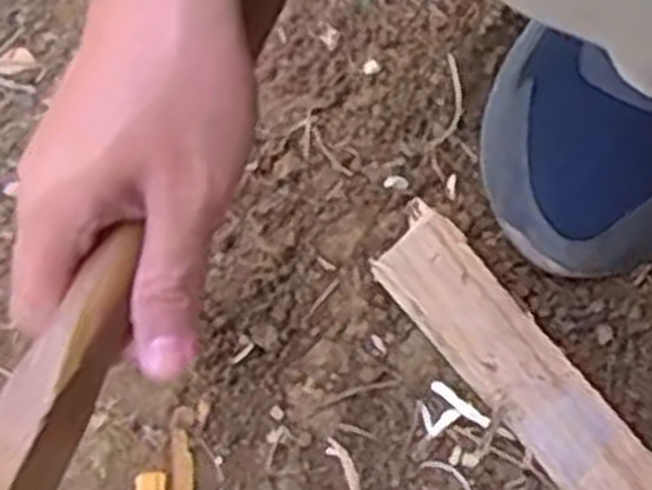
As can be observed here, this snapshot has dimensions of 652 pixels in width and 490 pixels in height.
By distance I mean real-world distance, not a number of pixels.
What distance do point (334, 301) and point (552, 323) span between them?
0.100 meters

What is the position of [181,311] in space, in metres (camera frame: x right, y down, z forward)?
(-0.047, 0.022, 0.333)

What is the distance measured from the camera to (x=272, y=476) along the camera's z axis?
1.489ft

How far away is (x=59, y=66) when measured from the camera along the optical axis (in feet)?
2.104

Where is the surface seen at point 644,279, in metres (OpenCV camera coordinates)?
(0.140, 0.015, 0.457)

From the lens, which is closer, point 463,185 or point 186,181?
point 186,181

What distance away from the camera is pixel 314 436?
45.5 cm

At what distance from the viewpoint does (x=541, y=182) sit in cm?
44.8

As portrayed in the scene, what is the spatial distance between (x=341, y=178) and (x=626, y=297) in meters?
0.146

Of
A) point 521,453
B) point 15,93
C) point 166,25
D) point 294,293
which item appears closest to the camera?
point 166,25

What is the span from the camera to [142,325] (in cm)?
33.3

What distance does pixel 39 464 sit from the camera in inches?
12.39

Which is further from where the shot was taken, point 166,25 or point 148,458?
point 148,458

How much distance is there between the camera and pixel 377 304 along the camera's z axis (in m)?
0.476

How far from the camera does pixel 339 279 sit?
1.596 feet

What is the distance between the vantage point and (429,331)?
0.446 metres

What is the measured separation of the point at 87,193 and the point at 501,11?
268mm

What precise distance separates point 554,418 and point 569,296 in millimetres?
59

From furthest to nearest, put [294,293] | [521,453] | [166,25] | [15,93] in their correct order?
[15,93] → [294,293] → [521,453] → [166,25]

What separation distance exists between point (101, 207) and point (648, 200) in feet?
0.780

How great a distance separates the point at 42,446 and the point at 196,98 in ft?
0.386

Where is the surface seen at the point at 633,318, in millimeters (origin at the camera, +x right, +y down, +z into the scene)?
(135, 32, 456)

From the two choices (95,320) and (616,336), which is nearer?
(95,320)
